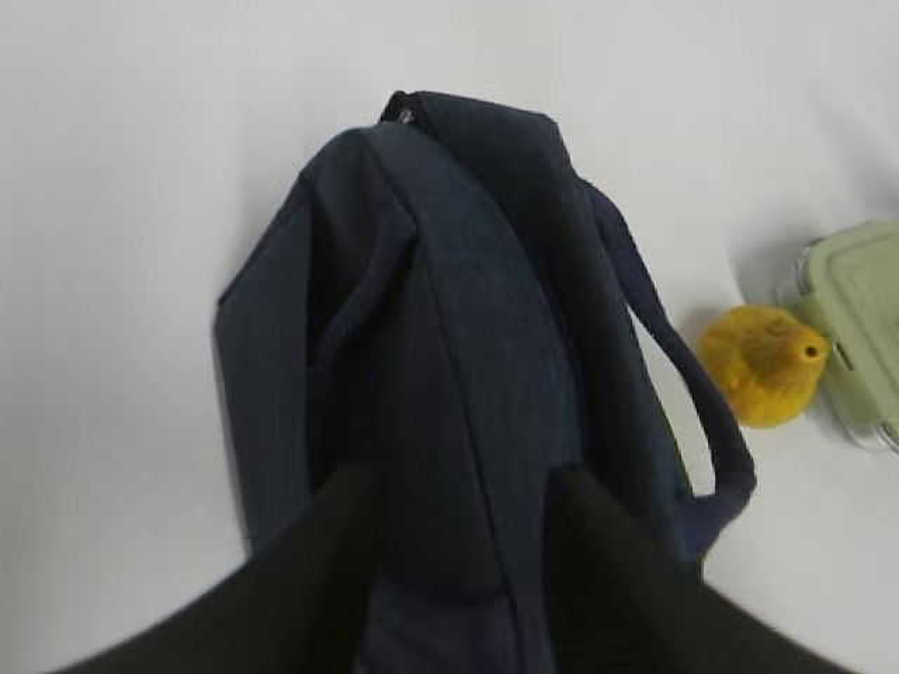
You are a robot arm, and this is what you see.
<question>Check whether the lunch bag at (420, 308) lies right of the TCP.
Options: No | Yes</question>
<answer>No</answer>
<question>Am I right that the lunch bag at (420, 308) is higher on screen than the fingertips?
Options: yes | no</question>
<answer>yes</answer>
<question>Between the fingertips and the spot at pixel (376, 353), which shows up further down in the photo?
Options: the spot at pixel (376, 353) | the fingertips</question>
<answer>the fingertips</answer>
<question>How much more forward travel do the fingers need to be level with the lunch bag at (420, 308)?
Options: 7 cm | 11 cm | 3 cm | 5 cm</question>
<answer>11 cm</answer>
